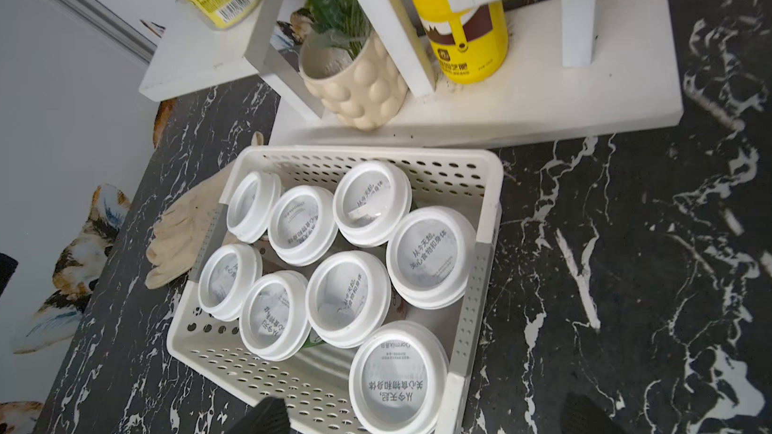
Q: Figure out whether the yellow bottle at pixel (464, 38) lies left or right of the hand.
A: right
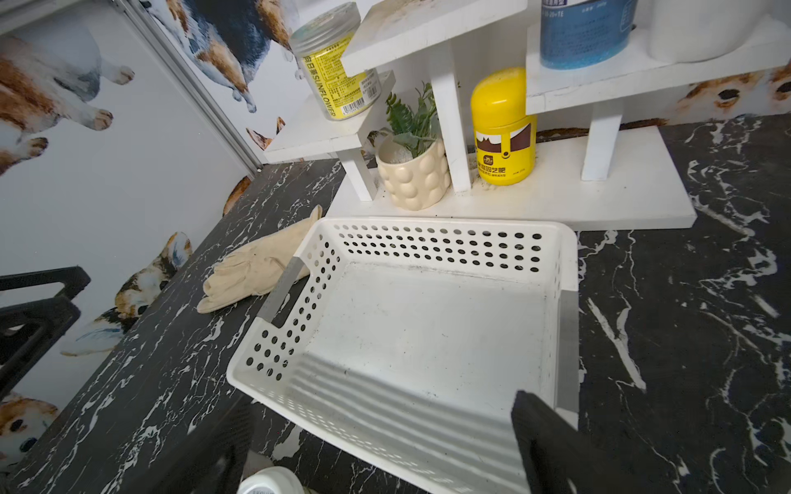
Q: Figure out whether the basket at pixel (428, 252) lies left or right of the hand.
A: right
